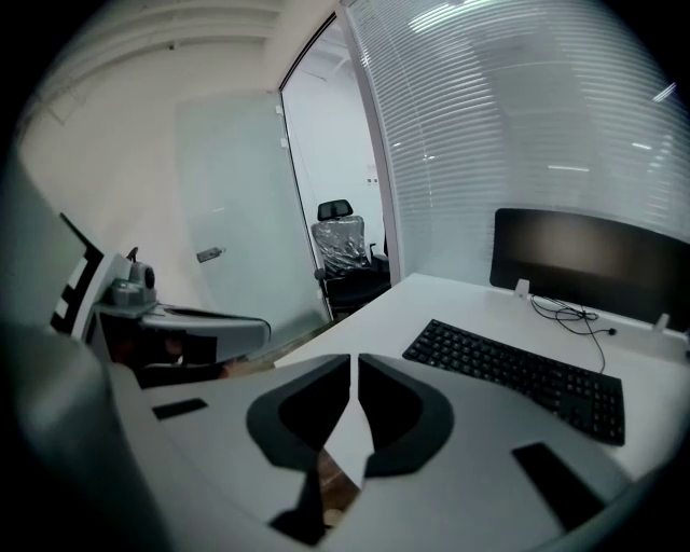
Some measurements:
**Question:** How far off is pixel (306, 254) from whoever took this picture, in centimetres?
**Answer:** About 145.3 cm from the camera.

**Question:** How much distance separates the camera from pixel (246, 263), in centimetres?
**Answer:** 116.8 cm, roughly.

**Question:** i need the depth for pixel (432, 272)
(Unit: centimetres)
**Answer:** Close to 61.4 cm.

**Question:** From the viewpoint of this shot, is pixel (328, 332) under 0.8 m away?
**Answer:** yes

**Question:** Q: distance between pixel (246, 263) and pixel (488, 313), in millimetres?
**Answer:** They're about 1450 mm apart.

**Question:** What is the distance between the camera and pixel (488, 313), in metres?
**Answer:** 0.341 m, roughly.

